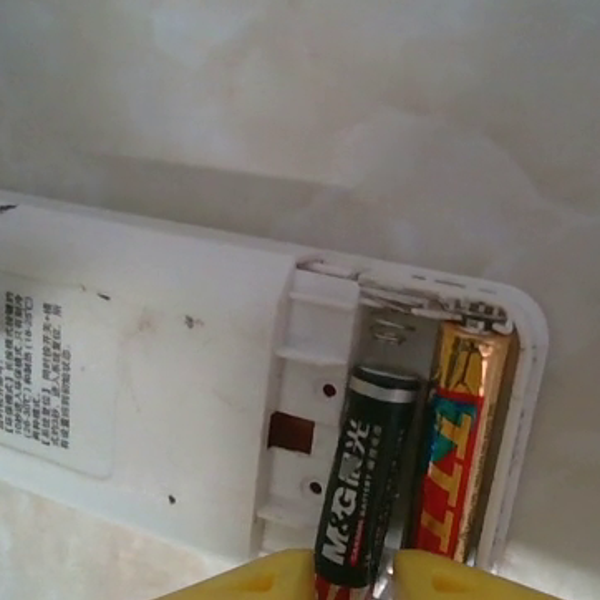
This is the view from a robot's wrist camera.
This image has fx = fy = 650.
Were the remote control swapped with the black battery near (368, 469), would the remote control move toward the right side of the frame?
yes

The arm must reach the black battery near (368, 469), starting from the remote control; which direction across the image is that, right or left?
right

